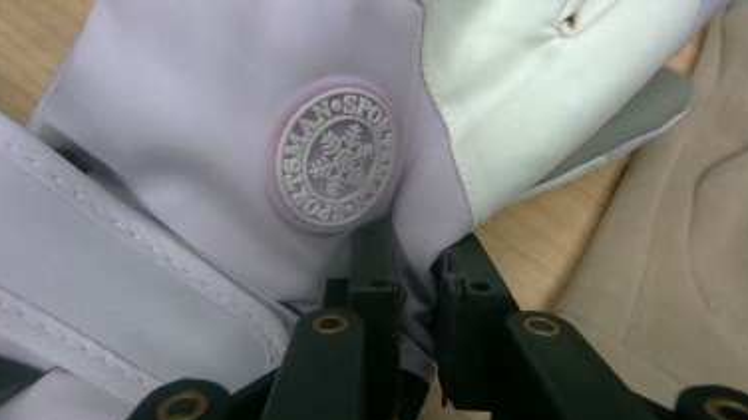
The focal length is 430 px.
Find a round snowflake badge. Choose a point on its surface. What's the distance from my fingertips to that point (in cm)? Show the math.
Where the fingertips would meet: pixel (401, 263), depth: about 11.2 cm
Round snowflake badge: pixel (337, 138), depth: about 9.2 cm
Forward = object depth - fingertip depth = 9.2 - 11.2 = -2.0 cm
Right of the fingertips: about -1.5 cm
Down from the fingertips: about -2.8 cm
Total distance = sqrt(forward^2 + right^2 + down^2) = sqrt((-2.0)^2 + (-1.5)^2 + (-2.8)^2) = 3.8 cm
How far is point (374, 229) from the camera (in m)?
0.10
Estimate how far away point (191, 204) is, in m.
0.09
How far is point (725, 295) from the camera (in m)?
0.14
